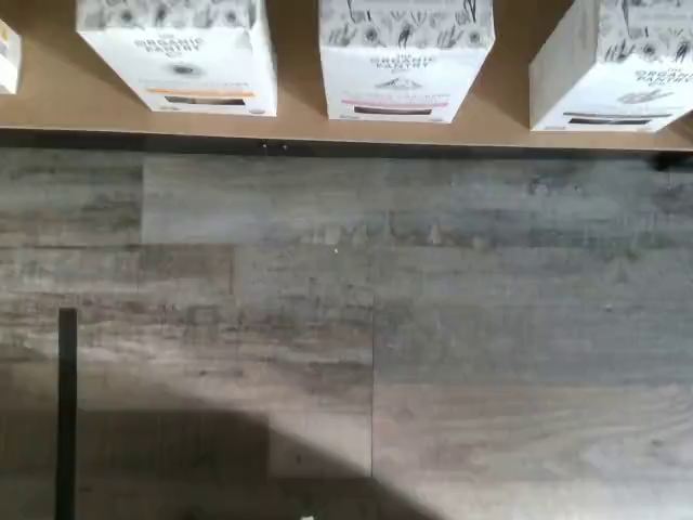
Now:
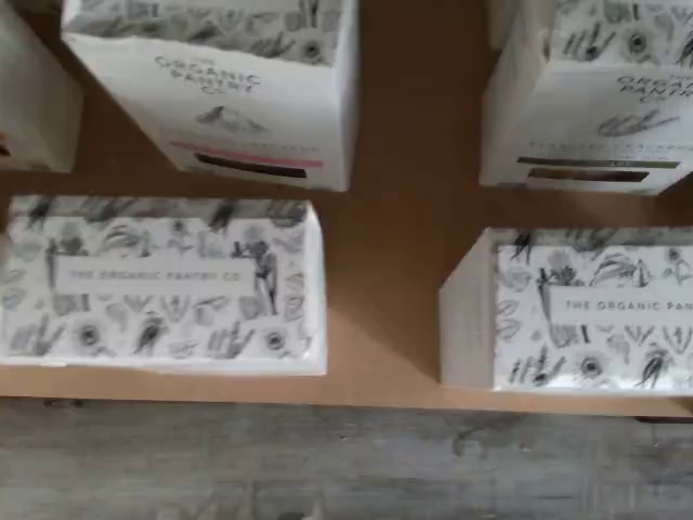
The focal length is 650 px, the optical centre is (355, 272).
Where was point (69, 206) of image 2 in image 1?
out of view
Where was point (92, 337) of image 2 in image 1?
[374, 36]
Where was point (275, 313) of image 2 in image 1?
[476, 22]
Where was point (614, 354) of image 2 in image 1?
[663, 43]
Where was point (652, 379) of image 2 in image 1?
[683, 57]
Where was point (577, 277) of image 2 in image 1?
[645, 1]
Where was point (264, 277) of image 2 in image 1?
[470, 1]
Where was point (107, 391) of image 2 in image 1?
[304, 135]
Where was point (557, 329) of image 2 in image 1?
[633, 30]
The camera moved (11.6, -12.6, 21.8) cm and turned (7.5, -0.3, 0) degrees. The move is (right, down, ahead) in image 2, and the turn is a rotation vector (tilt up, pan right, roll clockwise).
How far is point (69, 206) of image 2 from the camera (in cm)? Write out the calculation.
In image 1: out of view, so can't triangulate
Depth ≈ 26.0 cm
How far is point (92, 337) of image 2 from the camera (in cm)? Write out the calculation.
In image 1: (374, 36)
Lens distortion: small
Corrected for the turn = (374, 36) rotated by (-7.5, 0.3, 0) degrees = (377, 128)
Shift in x = 377 - 92 = 285 px
Pixels from centre = 377 - 355 = 22 px
Depth = (focal length * move right - pixels from centre * move ahead) / shift = (650 * 11.6 - 22 * 21.8) / 285 = (7540 - 479.6) / 285 = 7060.4 / 285 = 24.8 cm
